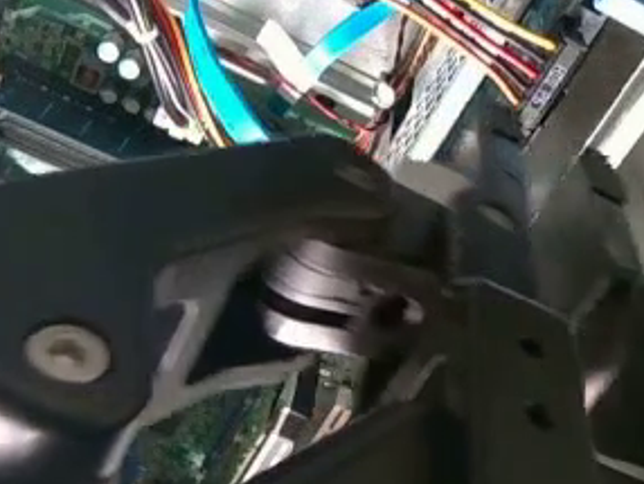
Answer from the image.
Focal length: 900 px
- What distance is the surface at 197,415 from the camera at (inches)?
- 18.2 inches
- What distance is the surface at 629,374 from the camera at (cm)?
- 10.7 centimeters
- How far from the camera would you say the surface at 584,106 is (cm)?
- 20.4 centimeters
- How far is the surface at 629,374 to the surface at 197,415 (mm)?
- 376 millimeters
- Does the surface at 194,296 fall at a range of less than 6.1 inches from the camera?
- Yes
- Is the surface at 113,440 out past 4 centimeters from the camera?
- Yes
